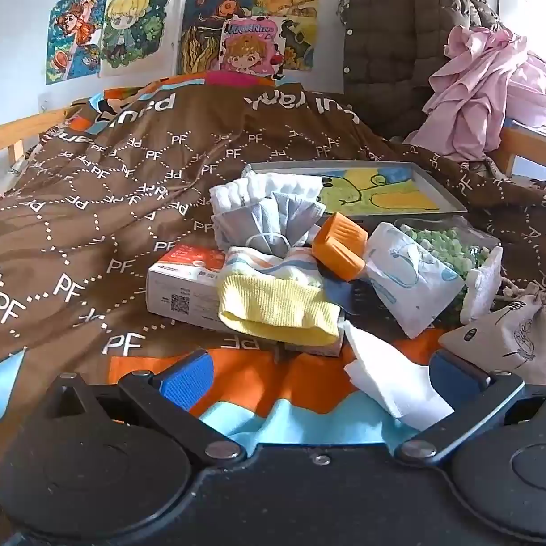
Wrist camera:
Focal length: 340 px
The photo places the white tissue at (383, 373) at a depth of 22.6 cm.
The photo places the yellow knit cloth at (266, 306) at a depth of 26.1 cm.
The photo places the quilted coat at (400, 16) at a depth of 77.0 cm.
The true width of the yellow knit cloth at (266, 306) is 5.0 cm.
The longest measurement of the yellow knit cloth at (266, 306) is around 9.7 cm.
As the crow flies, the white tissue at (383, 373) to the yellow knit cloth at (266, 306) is 10.3 cm.
